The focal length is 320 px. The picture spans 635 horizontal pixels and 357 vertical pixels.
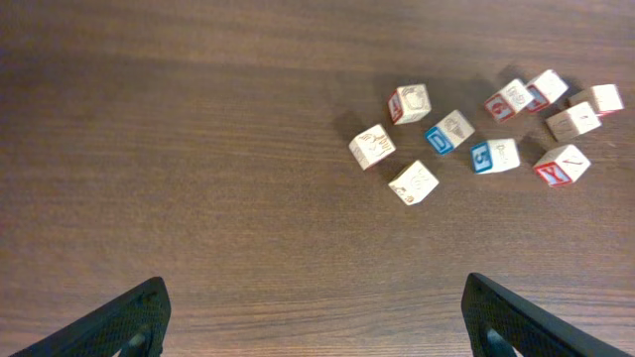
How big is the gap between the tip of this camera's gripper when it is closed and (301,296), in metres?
0.22

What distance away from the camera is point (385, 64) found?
36.8cm

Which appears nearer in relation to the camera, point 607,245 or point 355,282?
point 355,282

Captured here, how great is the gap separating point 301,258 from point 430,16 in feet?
1.07

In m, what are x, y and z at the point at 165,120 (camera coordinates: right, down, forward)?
(-0.154, -0.059, 0.323)

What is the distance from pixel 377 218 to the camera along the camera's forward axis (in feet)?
1.08

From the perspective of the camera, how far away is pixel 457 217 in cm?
34.0

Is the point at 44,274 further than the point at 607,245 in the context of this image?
No

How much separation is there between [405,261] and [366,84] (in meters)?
0.20

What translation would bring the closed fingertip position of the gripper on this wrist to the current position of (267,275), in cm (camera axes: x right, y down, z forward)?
(-4.7, 5.7, 20.8)

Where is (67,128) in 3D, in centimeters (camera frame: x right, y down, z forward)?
(-24.3, -4.9, 30.9)

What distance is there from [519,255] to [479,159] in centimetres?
11.0

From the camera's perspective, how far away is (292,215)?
31.8cm

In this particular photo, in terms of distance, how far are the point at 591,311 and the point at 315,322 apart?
29.4 centimetres

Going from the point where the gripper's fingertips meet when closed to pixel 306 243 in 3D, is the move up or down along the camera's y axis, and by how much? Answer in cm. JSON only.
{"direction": "down", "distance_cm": 2.9}

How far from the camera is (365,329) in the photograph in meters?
0.30

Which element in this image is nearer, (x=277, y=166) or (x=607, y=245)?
(x=277, y=166)

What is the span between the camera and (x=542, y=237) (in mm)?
347

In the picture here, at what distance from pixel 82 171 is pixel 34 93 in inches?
3.71

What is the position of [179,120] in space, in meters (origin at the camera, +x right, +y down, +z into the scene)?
(-0.141, -0.060, 0.325)

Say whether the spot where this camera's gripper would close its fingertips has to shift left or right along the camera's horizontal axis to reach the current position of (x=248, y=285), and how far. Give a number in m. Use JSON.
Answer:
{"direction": "left", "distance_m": 0.064}

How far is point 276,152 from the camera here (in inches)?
13.00

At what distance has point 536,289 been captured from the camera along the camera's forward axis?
1.096ft

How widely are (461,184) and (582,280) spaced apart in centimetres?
16.5

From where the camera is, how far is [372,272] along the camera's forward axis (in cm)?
31.7
